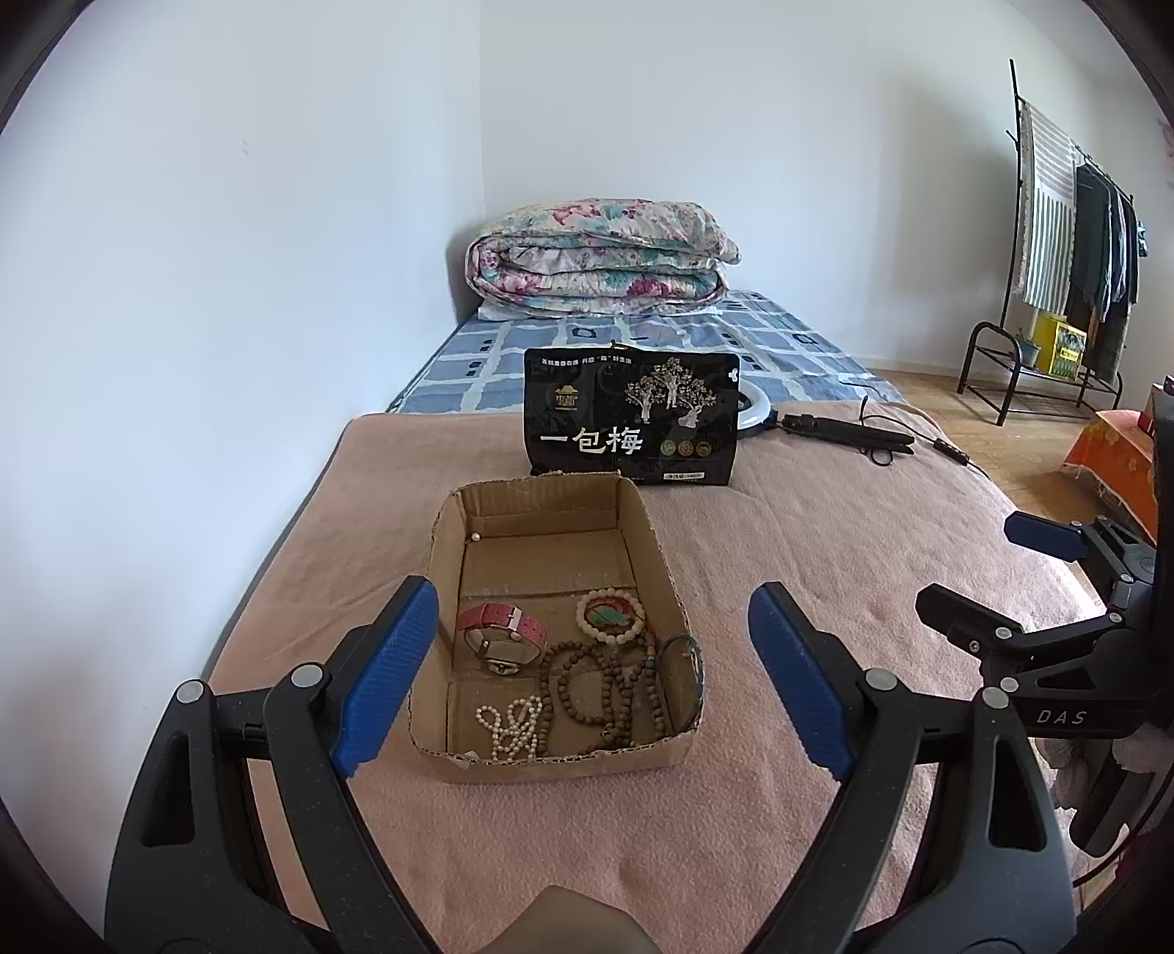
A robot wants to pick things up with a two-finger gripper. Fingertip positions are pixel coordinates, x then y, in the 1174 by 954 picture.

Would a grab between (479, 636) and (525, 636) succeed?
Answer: No

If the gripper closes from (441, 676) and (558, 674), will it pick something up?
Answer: No

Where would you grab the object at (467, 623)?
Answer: [[451, 633], [555, 643]]

